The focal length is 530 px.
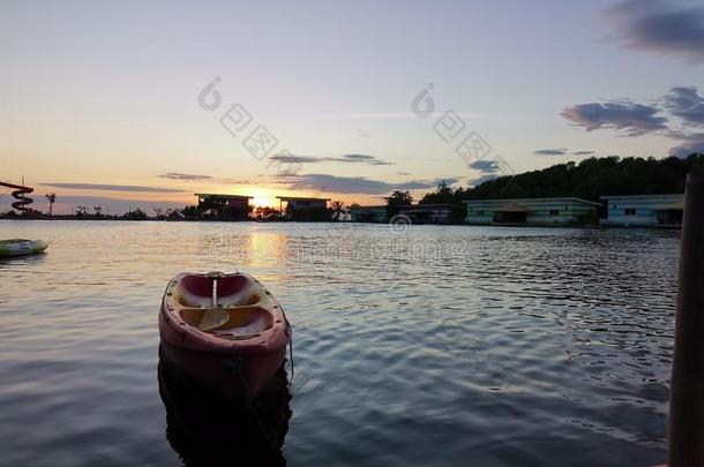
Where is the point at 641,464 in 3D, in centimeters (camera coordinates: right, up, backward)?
(334, -267, -609)

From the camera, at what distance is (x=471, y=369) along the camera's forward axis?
9.72 m

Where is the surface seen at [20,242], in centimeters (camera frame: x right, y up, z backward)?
(-2008, -56, -3192)

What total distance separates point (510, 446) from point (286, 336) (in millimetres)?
3521

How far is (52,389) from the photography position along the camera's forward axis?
8648mm

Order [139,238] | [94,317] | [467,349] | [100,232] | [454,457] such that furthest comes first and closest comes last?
[100,232], [139,238], [94,317], [467,349], [454,457]

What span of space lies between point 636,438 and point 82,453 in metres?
6.94

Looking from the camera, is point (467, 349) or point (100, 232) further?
point (100, 232)

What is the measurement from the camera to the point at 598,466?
608 centimetres

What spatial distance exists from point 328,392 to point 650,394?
5.15m

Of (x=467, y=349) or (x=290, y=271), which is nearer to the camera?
(x=467, y=349)

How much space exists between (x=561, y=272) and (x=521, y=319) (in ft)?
43.6

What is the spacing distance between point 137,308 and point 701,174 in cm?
1569

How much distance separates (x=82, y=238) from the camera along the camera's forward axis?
58.3 m

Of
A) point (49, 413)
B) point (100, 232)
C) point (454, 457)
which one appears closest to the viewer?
point (454, 457)

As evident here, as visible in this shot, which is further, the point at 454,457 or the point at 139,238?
the point at 139,238

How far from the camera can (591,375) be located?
9.49 meters

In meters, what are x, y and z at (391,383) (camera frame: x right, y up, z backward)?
(0.67, -2.54, -8.92)

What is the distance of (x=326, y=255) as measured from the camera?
36.5m

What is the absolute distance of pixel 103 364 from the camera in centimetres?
1001

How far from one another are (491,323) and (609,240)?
4721cm

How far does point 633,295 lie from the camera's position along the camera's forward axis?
1881cm

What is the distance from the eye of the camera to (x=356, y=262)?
31016mm
